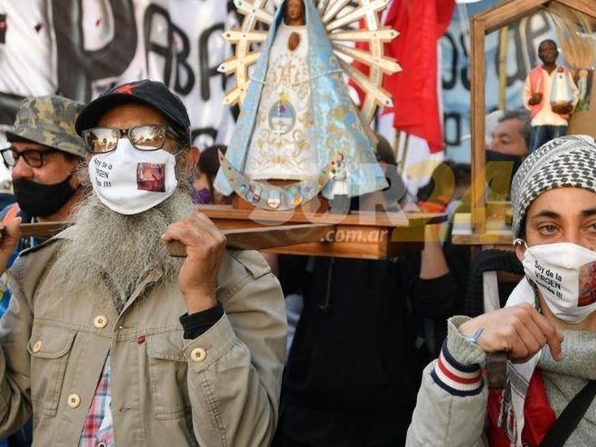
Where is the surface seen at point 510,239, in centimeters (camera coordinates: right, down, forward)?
(78, 6, 271)

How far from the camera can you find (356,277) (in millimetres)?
3424

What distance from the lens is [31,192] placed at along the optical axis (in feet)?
9.30

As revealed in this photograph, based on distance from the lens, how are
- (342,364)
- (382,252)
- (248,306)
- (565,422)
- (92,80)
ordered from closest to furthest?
1. (565,422)
2. (248,306)
3. (382,252)
4. (342,364)
5. (92,80)

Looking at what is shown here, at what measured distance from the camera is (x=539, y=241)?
190 centimetres

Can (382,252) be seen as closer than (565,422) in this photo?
No

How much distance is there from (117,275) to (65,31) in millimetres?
5202

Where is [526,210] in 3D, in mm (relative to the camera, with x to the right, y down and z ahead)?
(610, -34, 1960)

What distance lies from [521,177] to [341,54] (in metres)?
1.15

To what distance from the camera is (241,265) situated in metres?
2.17

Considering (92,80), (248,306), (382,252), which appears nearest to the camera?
(248,306)

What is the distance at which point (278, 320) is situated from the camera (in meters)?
2.18

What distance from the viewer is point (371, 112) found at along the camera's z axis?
3.02 meters

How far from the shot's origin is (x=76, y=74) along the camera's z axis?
6846mm

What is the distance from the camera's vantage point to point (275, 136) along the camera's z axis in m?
2.96

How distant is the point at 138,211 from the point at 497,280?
1149 mm

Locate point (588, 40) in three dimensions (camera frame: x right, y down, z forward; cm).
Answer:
(125, -79, 310)

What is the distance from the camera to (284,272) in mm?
3578

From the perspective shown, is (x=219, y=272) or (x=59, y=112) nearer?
(x=219, y=272)

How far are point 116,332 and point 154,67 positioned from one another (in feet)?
17.8

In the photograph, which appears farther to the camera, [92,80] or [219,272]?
[92,80]

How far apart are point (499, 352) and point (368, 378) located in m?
1.76

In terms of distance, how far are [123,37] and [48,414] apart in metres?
5.44
